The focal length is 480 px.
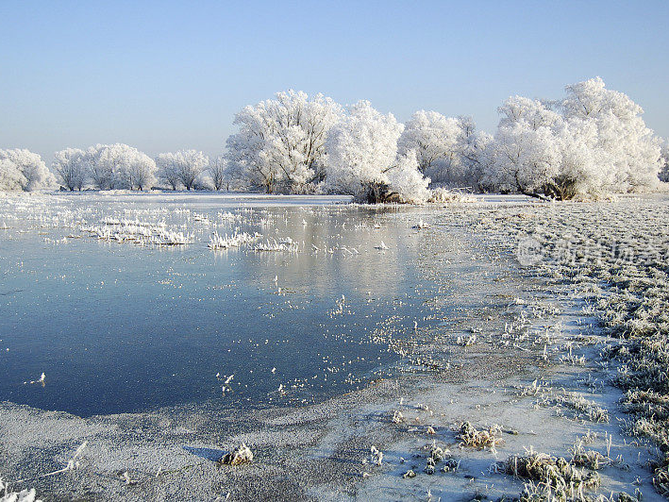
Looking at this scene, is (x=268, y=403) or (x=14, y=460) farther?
(x=268, y=403)

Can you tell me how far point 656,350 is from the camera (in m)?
6.89

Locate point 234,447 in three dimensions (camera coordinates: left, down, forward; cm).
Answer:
(101, 200, 489)

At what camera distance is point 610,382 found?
6169 mm

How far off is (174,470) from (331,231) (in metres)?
19.8

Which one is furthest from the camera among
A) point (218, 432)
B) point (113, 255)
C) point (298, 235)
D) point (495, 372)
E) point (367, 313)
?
point (298, 235)

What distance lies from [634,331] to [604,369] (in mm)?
1644

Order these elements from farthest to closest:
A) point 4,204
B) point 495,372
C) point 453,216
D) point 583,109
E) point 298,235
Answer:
point 583,109, point 4,204, point 453,216, point 298,235, point 495,372

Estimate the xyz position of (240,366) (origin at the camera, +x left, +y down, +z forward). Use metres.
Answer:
(1.36, 1.67, 6.97)

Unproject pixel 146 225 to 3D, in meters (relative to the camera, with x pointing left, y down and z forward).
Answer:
(9.99, -1.39, 25.81)

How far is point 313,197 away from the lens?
61954 mm

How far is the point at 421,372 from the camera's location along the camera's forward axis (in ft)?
22.1

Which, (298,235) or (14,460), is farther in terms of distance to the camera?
(298,235)

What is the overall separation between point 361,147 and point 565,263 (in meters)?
32.9

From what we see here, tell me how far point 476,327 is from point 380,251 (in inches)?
354

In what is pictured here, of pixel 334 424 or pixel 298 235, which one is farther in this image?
pixel 298 235

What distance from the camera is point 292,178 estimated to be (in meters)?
66.1

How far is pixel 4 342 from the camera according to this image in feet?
26.5

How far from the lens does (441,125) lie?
7644 cm

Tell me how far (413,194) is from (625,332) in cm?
3708

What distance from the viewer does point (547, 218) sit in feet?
95.4

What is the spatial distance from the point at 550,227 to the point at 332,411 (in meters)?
21.8

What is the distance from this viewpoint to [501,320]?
9.13 meters
